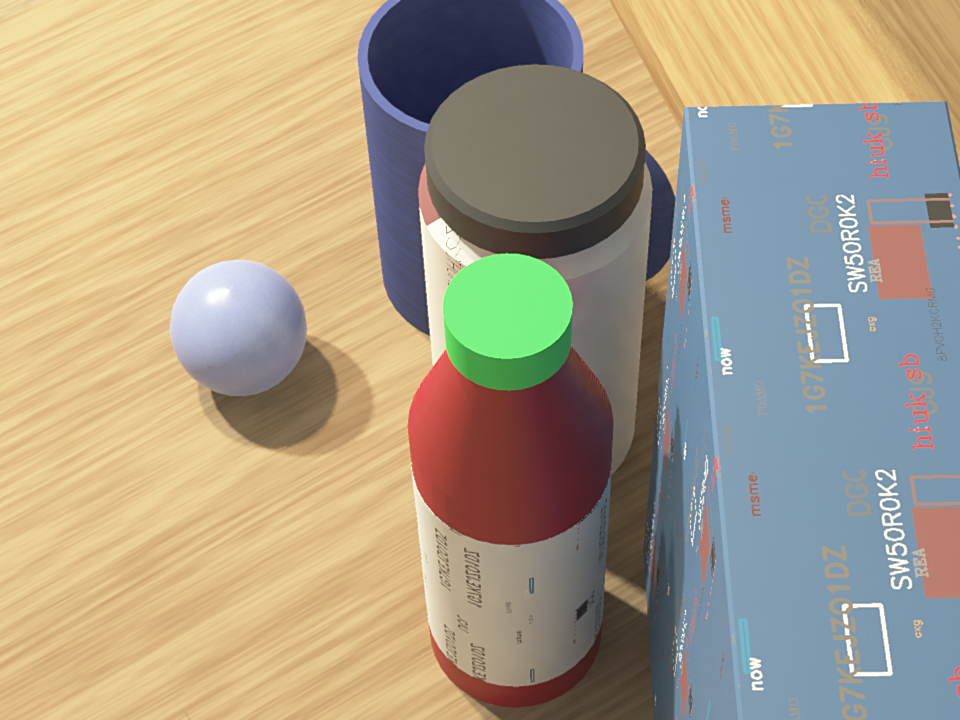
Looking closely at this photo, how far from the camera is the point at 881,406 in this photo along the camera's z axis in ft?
1.222

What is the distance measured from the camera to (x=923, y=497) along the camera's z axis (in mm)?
361

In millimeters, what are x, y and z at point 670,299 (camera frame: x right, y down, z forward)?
(47, -15, 466)

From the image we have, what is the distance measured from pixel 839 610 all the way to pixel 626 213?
0.565ft

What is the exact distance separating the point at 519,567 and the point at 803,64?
0.273m

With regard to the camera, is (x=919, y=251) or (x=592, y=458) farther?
(x=592, y=458)

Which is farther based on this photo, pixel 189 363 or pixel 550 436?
pixel 189 363

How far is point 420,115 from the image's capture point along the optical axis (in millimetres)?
625

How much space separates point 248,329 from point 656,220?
0.131 m

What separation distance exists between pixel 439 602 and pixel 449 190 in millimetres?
117

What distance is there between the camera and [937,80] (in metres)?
0.674

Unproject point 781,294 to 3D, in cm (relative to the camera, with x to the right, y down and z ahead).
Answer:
(6.2, -1.3, 38.9)

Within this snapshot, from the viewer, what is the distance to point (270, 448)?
0.612 metres

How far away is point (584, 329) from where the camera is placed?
1.699 ft

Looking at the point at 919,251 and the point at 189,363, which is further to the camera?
the point at 189,363

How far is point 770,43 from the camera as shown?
0.687m

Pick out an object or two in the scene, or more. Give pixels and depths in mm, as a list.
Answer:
- bottle (512, 487): 459 mm

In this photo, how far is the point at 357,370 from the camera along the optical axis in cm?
62.8
